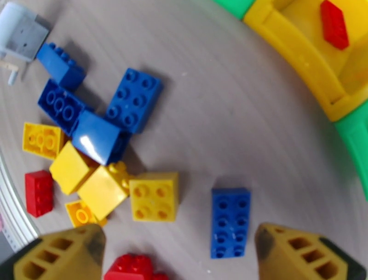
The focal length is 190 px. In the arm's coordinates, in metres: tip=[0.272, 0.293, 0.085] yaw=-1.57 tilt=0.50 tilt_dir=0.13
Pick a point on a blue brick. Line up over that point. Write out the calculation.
Blue brick: pixel (229, 222)
Going straight down, the gripper lands at: (191, 198)
Offset right in the picture ≈ 0.032 m
Offset up in the picture ≈ -0.017 m
Picture right, in the arm's axes = (cos(yaw), sin(yaw)) = (cos(-1.57), sin(-1.57)) = (0.001, -1.000)
Picture up, in the arm's axes = (-sin(yaw), cos(yaw)) = (1.000, 0.001)
Move = offset right × picture right + offset up × picture up = 0.032 × (0.001, -1.000) + (-0.017) × (1.000, 0.001) = (-0.017, -0.032) m
Target = tip + move = (0.272, 0.293) + (-0.017, -0.032) = (0.255, 0.261) m
Distance to move = √((-0.017)² + (-0.032)²) = 0.036 m
Lined up before moving (within 0.02 m)? 0.036 ≥ 0.02, so no
